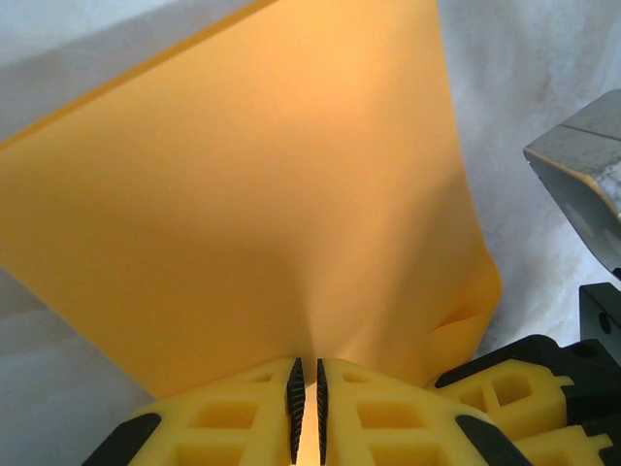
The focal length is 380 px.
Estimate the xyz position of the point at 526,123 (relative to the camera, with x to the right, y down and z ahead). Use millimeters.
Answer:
(74, -38, 126)

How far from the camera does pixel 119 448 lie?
54mm

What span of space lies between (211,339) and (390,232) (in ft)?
0.168

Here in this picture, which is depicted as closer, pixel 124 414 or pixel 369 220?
pixel 124 414

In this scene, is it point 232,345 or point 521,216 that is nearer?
point 232,345

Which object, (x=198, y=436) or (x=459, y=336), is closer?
(x=198, y=436)

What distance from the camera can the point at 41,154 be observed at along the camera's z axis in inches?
2.02

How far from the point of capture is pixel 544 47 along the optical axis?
12.2 centimetres

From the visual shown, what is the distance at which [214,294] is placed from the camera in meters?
0.072

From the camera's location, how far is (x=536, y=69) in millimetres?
122

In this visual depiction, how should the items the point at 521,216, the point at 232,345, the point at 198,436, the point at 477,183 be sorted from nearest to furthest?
the point at 198,436 < the point at 232,345 < the point at 477,183 < the point at 521,216

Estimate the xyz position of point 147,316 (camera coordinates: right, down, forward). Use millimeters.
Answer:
(-27, 14, 67)

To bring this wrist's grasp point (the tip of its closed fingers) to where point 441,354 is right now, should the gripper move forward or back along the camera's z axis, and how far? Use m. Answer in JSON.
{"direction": "forward", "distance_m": 0.035}

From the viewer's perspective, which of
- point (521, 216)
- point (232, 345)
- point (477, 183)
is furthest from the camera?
point (521, 216)

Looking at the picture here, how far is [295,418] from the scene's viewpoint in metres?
0.085

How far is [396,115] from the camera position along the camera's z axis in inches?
3.48

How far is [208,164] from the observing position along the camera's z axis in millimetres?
65

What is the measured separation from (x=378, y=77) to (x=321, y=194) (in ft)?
0.094

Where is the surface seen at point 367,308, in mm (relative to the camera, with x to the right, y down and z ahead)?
(17, 19, 100)

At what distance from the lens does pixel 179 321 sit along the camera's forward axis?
7.0 cm

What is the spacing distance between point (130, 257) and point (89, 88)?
1.04 inches

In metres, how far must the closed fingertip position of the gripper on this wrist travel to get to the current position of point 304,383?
0.003

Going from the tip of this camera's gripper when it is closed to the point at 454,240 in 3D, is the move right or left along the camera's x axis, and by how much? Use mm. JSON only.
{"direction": "right", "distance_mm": 46}

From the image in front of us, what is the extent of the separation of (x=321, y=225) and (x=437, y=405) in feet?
0.134

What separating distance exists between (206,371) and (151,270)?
2.6 cm

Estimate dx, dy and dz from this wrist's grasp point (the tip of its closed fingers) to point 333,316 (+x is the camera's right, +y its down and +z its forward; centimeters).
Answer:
(0.6, -1.5, -0.1)

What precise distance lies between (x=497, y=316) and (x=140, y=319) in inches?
5.21
